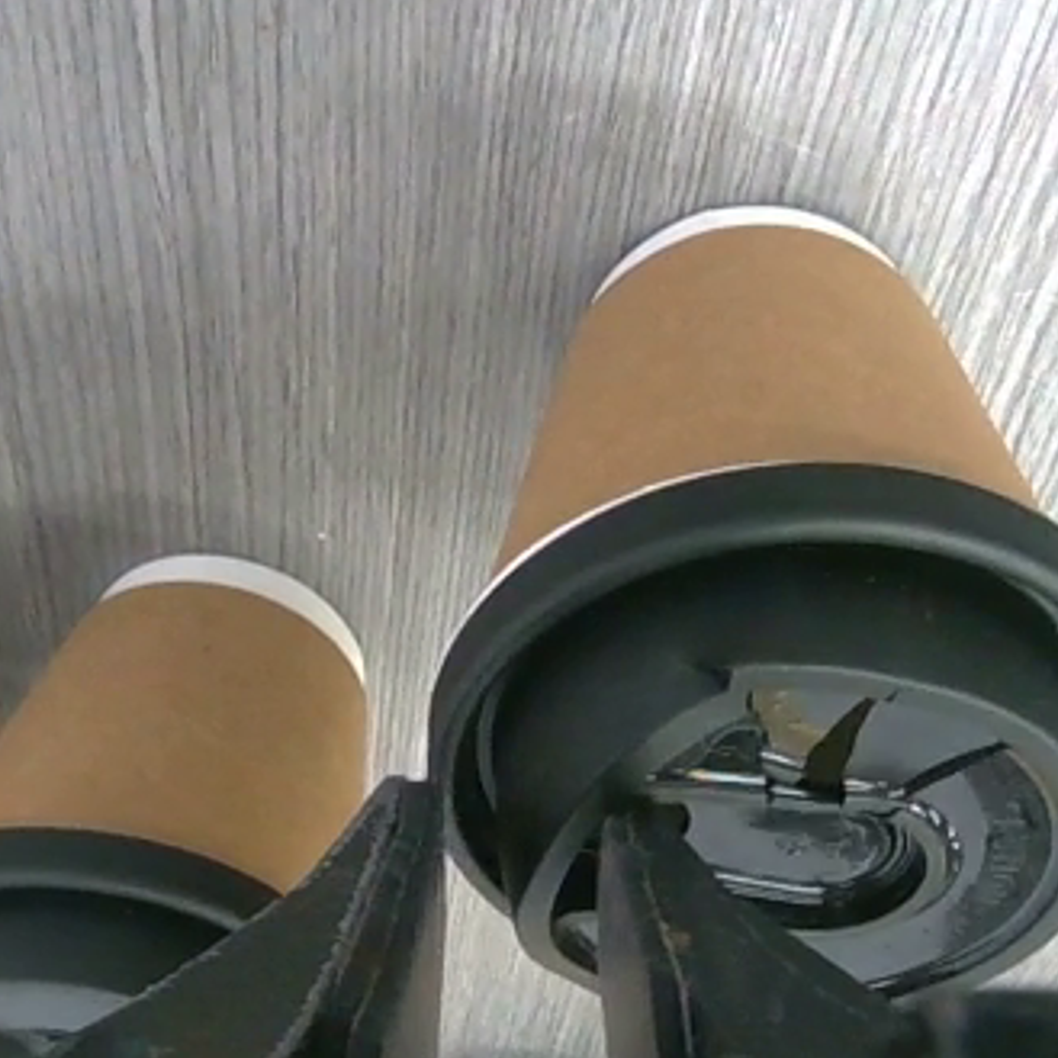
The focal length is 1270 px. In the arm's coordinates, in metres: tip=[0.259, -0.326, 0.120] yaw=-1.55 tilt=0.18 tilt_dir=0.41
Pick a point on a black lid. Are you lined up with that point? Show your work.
Black lid: pixel (882, 686)
Where the gripper would land: (517, 801)
Offset right in the image ~ 0.037 m
Offset up in the image ~ 0.028 m
Image right, in the arm's axes = (cos(yaw), sin(yaw)) = (cos(-1.55), sin(-1.55)) = (0.021, -1.000)
Image up, in the arm's axes = (-sin(yaw), cos(yaw)) = (1.000, 0.021)
Move = offset right * image right + offset up * image up = 0.037 * (0.021, -1.000) + 0.028 * (1.000, 0.021) = (0.029, -0.036) m
Goal = tip + move = (0.259, -0.326) + (0.029, -0.036) = (0.288, -0.362) m
Distance to move = sqrt(0.029**2 + (-0.036)**2) = 0.046 m
Lined up (within 0.02 m)? 0.046 >= 0.02, so no
